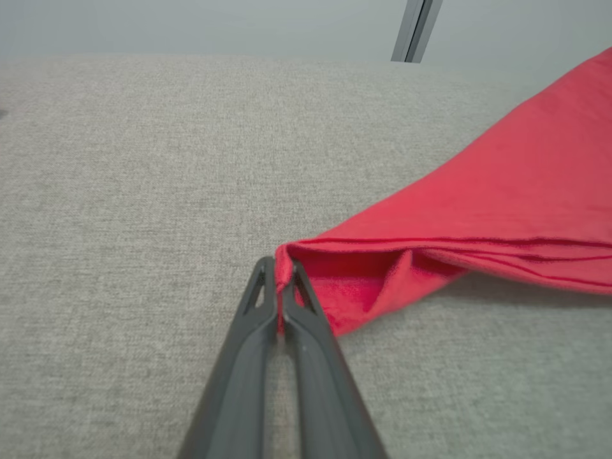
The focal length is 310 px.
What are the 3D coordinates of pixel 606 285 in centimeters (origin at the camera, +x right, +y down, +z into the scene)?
(12.2, 2.3, 13.1)

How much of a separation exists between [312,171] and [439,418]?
0.12 metres

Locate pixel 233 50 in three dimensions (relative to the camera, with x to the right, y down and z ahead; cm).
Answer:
(-12.5, -31.1, 52.1)

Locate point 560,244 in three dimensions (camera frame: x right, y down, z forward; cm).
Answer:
(11.1, 0.7, 14.1)

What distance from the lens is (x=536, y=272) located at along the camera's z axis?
130 mm

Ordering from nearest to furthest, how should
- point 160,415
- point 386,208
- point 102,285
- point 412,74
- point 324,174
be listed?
point 160,415
point 102,285
point 386,208
point 324,174
point 412,74

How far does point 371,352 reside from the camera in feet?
0.37

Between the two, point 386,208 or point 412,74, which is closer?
point 386,208

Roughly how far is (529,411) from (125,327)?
141mm

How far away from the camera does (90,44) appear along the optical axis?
47.2 cm

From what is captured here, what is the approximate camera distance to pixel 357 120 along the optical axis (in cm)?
21.0

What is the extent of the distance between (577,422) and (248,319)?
119 millimetres

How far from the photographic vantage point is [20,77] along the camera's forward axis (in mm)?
231

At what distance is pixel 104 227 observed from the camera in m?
0.13

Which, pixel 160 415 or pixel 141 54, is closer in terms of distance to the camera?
pixel 160 415

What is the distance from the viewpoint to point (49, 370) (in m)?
0.10

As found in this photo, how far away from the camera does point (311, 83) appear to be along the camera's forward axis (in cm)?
24.8

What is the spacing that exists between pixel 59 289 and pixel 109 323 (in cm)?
2.7

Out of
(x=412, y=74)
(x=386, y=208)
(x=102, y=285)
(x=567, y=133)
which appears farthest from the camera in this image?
(x=412, y=74)

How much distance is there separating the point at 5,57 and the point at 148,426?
1.226ft

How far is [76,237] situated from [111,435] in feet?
0.27

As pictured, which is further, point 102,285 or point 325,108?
point 325,108

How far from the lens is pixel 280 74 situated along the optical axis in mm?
259
